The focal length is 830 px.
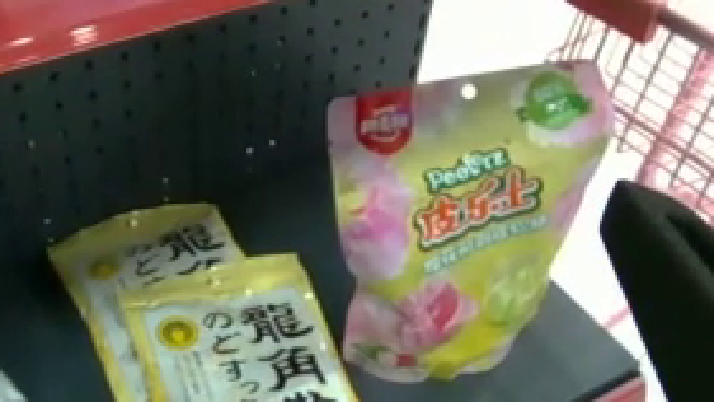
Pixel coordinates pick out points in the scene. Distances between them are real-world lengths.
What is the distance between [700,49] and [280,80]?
0.280 m

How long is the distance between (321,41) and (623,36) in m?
0.209

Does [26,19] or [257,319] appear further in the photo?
[257,319]

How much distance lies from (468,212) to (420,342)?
92 millimetres

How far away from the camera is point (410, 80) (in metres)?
0.725

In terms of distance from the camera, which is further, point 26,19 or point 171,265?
point 171,265

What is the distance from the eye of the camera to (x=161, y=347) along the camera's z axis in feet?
1.717

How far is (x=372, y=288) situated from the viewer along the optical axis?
0.517 m

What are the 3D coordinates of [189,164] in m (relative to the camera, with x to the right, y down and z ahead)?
(-0.132, -0.028, 0.635)

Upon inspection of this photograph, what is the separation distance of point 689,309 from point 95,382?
0.477 metres

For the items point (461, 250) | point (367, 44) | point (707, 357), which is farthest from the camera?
point (367, 44)

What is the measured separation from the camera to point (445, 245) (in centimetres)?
51.3

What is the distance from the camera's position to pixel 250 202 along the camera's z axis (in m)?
0.664

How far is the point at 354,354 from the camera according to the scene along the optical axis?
56.3 centimetres

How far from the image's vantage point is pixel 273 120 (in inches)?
25.97

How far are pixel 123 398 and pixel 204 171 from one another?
20.2 cm

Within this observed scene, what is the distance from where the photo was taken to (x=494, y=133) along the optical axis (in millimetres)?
497

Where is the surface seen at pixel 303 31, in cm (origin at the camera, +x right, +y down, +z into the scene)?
(-4.3, -12.5, 62.7)

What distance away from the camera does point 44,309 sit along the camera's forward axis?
1.845ft

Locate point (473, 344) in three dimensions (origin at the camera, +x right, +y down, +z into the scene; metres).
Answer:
(0.073, 0.095, 0.560)

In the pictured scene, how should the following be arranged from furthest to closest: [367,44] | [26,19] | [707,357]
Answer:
1. [367,44]
2. [26,19]
3. [707,357]

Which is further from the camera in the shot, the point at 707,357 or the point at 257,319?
the point at 257,319

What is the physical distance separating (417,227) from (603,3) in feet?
0.642
